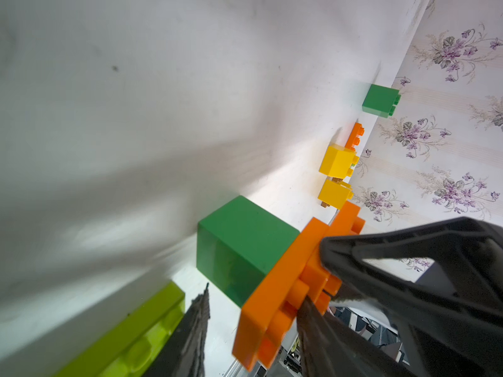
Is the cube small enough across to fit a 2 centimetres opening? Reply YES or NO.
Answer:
NO
